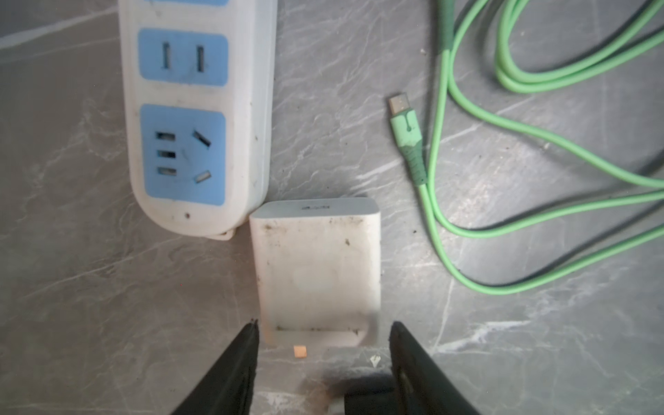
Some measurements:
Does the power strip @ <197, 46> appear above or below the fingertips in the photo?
The power strip @ <197, 46> appears above the fingertips in the photo.
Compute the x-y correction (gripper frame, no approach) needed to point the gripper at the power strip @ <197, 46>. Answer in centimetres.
The in-plane displacement from the gripper axis to the power strip @ <197, 46> amounts to 4.5 centimetres to the left and 9.7 centimetres up.
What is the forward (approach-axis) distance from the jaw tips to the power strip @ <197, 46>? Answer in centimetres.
Close to 3.5 centimetres.
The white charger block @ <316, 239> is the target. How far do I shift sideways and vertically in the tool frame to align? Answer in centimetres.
To center the white charger block @ <316, 239> on the tool axis, the gripper moves 0.3 centimetres to the left and 3.5 centimetres up.
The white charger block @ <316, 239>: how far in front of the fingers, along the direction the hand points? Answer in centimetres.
Roughly 1.3 centimetres.
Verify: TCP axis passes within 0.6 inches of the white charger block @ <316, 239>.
No
